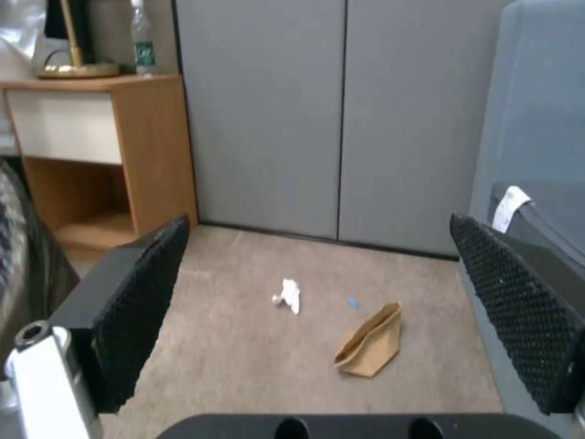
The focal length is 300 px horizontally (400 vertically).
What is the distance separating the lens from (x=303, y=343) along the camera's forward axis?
0.740 m

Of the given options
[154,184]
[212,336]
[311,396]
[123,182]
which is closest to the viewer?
[311,396]

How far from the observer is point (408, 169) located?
0.955 metres

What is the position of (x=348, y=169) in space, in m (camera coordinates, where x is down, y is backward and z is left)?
(-0.128, -1.012, -0.191)

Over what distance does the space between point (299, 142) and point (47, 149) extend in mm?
761

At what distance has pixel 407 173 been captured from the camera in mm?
961

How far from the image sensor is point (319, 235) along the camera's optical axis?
3.720ft

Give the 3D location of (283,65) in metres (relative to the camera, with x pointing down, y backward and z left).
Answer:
(-0.368, -0.950, 0.030)

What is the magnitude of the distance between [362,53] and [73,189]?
1.064 metres

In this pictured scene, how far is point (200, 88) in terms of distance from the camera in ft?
3.455

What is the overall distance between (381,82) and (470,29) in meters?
0.239

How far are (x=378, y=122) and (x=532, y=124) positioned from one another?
0.392m

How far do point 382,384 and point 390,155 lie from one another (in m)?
0.536

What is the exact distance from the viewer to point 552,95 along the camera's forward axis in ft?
2.039

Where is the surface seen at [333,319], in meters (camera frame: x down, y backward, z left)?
(0.202, -0.806, -0.109)

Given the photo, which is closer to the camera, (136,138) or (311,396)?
(311,396)

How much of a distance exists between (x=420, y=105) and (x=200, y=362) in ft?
2.619

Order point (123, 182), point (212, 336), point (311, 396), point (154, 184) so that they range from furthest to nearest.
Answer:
point (123, 182) > point (154, 184) > point (212, 336) > point (311, 396)

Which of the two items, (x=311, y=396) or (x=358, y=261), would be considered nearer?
(x=311, y=396)

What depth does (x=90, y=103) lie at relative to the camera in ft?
2.512

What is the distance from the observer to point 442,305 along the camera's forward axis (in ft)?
2.795

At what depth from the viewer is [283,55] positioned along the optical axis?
939mm

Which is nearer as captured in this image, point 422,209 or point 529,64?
point 529,64
